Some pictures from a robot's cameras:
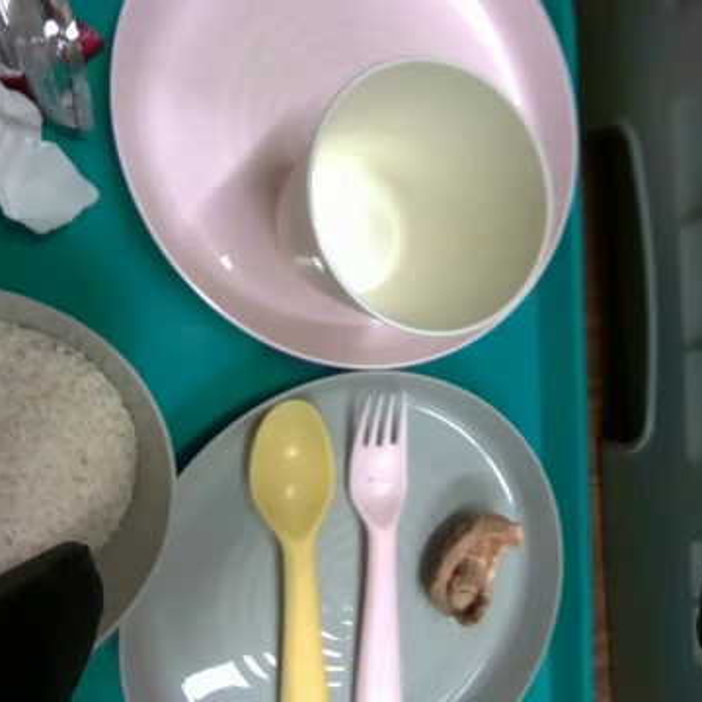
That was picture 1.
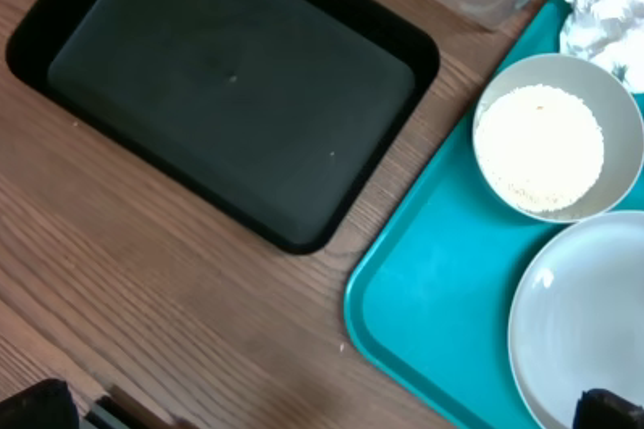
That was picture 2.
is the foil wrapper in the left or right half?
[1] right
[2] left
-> [1] right
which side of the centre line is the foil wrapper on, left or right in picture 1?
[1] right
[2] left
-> [2] left
